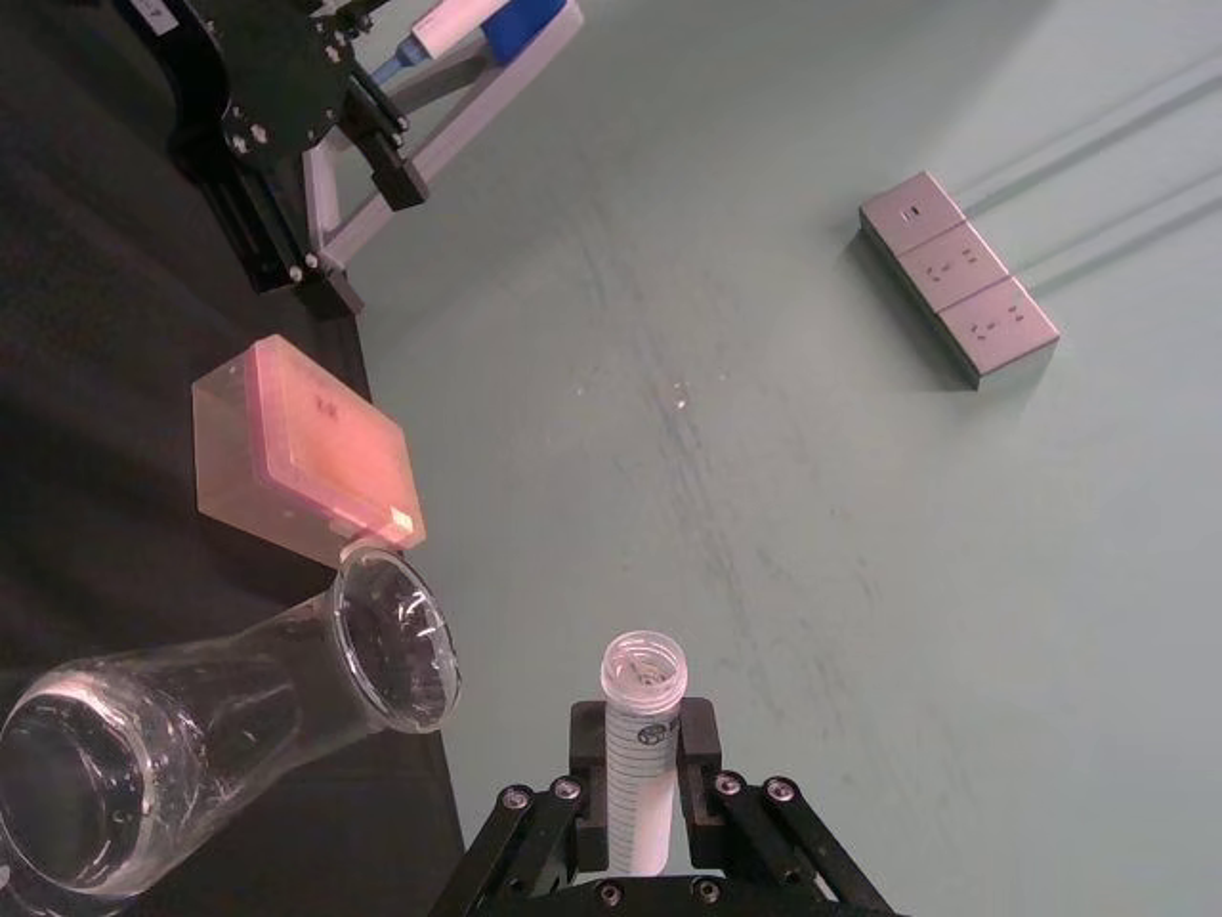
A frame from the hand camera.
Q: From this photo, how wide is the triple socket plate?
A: The triple socket plate: about 8.9 cm.
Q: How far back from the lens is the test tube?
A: That's 14.8 cm.
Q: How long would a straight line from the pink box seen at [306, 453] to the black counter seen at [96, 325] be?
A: I get 10.8 cm.
